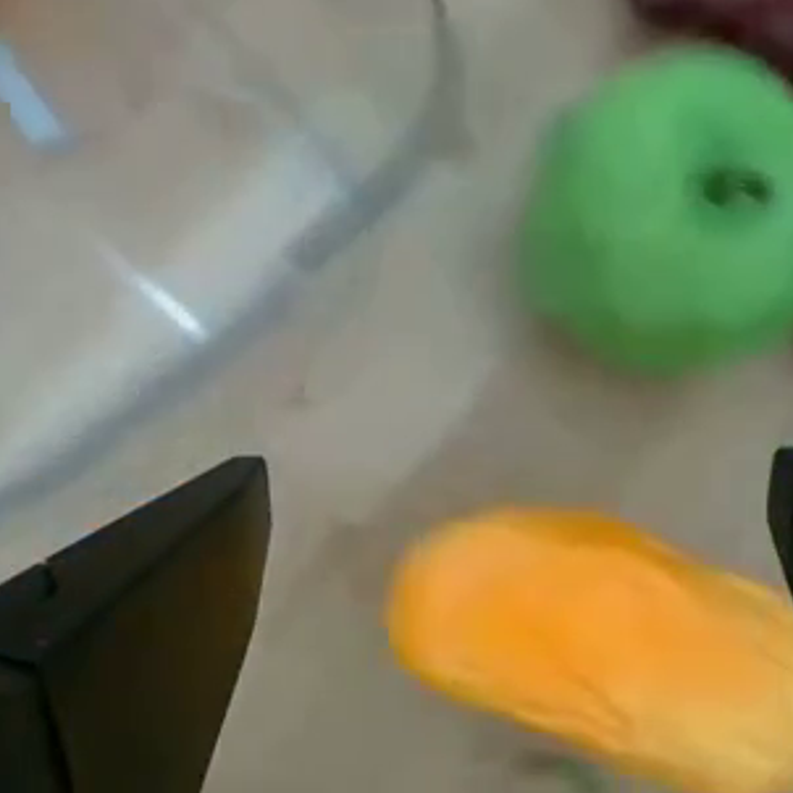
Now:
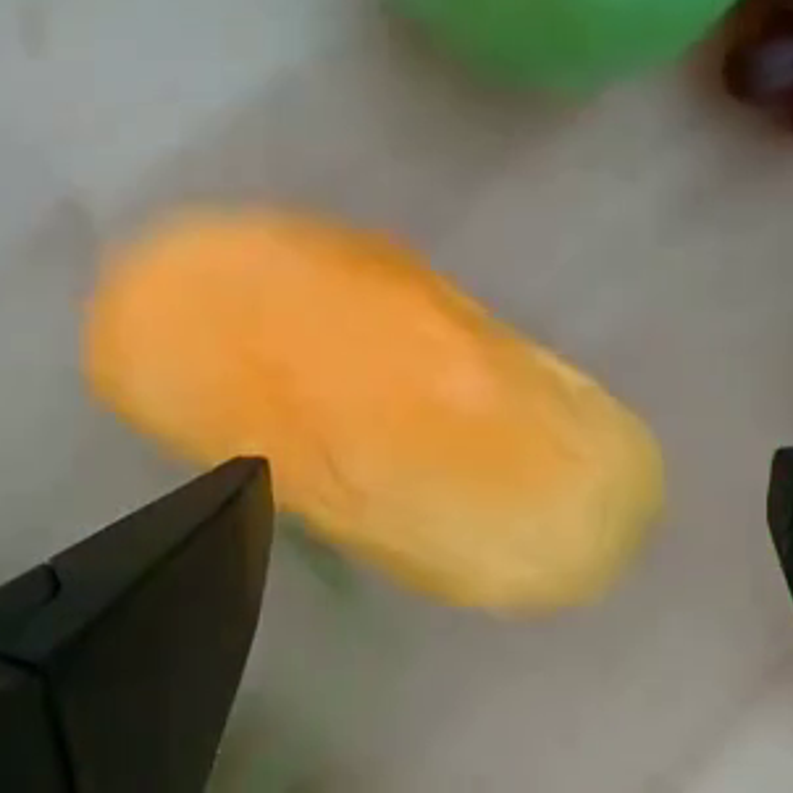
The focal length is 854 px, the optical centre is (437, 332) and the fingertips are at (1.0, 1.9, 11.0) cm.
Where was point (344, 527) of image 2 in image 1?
[623, 748]
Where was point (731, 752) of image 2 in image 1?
out of view
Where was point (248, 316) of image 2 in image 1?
[508, 591]
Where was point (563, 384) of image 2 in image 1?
[754, 602]
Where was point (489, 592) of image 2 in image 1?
[741, 782]
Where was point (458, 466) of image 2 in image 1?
[692, 681]
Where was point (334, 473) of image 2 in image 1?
[602, 705]
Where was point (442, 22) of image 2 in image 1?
[595, 348]
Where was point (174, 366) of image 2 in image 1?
[457, 637]
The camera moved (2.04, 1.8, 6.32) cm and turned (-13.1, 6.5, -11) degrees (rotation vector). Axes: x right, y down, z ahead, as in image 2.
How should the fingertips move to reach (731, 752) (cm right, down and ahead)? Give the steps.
Match in image 1: out of view, so can't triangulate
Depth: about 24.3 cm
Right of the camera: about 8.5 cm
Down from the camera: about 12.1 cm
Offset = (right, down, depth) - fingertips = (8.5, 12.1, 24.3) - (1.0, 1.9, 11.0) = (7.5, 10.2, 13.3) cm
Would closing now pinch that exact spot? no
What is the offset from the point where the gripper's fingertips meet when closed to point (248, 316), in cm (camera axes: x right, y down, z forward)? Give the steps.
Match in image 1: (508, 591)
Lens distortion: small
Corrected for the turn = (508, 591) rotated by (13.1, -6.5, 11) degrees = (380, 388)
Shift in x = 380 - 248 = 132 px
Pixels from centre = 380 - 437 = -57 px
Depth = (focal length * move right - pixels from centre * move ahead) / shift = (854 * 2.04 - (-57) * 6.32) / 132 = (1742.16 - (-360.24)) / 132 = 2102.4 / 132 = 15.9 cm
Right of the camera = (x - centre x) * depth / focal length = (248 - 437) * 15.9 / 854 = -3.5 cm
Down from the camera = (y - centre y) * depth / focal length = (316 - 332) * 15.9 / 854 = -0.3 cm
Offset = (right, down, depth) - fingertips = (-3.5, -0.3, 15.9) - (1.0, 1.9, 11.0) = (-4.5, -2.2, 4.9) cm
Would closing now pinch that exact spot? no
